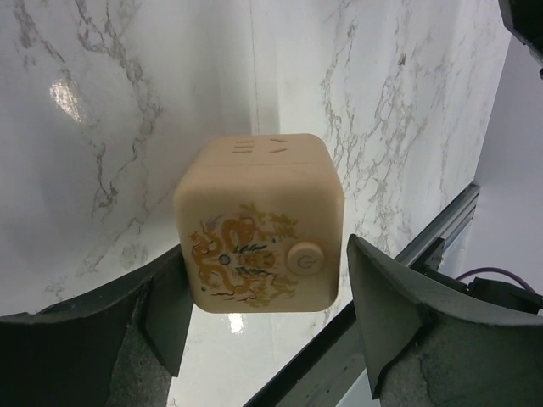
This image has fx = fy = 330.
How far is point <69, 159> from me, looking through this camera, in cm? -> 11.5 cm
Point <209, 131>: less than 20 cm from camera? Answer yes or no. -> yes
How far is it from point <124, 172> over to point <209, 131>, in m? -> 0.043 m
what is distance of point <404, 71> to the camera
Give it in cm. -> 27.5 cm
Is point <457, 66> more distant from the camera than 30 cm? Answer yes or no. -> yes
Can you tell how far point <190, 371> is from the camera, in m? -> 0.195 m
